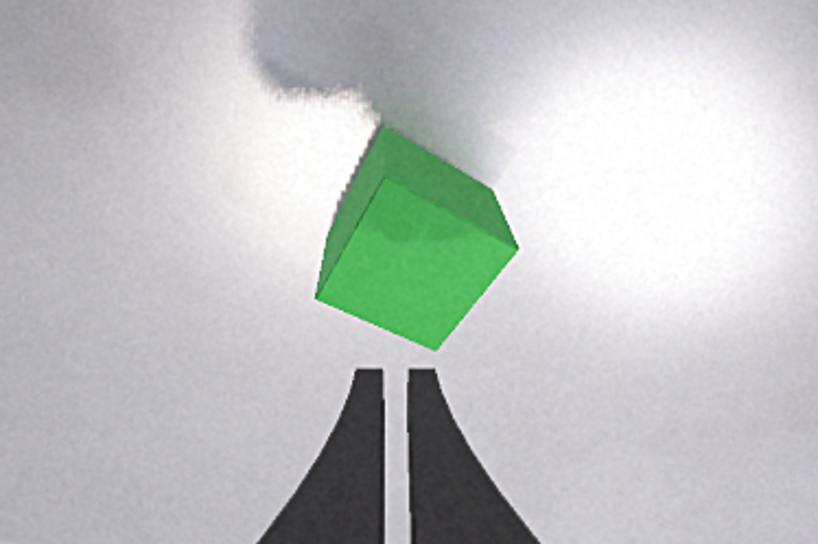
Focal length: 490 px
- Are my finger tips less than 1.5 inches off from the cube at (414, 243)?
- no
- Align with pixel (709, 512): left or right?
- right
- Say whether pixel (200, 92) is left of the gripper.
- yes
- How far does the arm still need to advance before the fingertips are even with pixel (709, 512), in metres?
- 0.100 metres
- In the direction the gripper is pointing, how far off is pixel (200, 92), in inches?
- 4.2 inches
